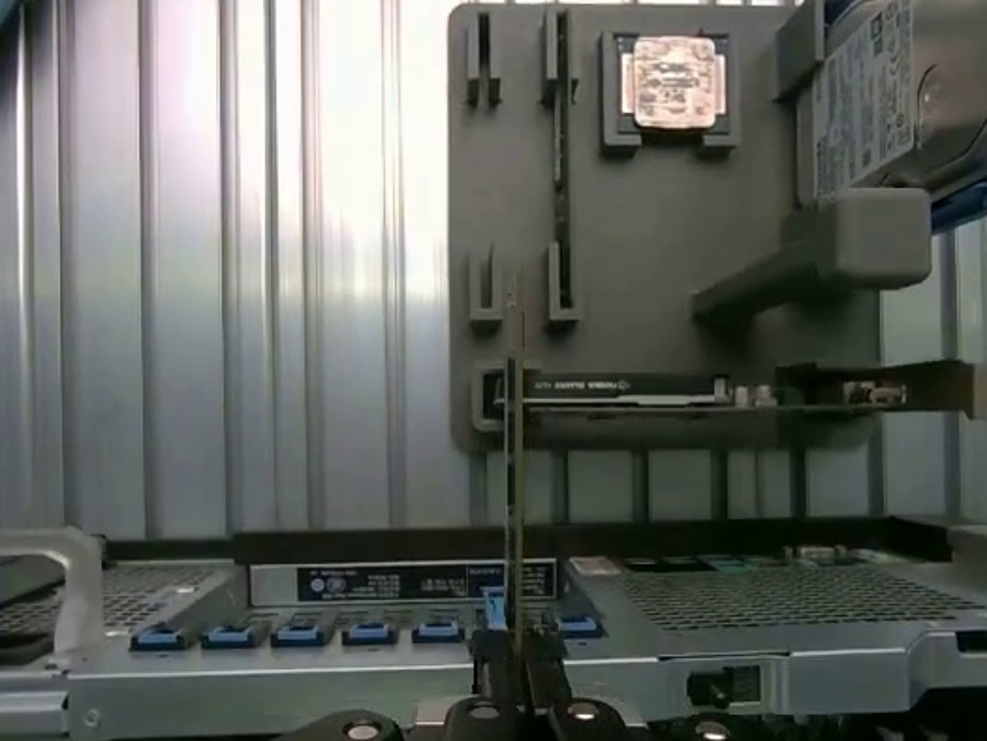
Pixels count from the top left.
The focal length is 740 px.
The square silver processor chip at (675, 70) measures 4.3 centimeters across.
Between the hard drive at (922, 94) and the square silver processor chip at (675, 70), the one more in the foreground is the hard drive.
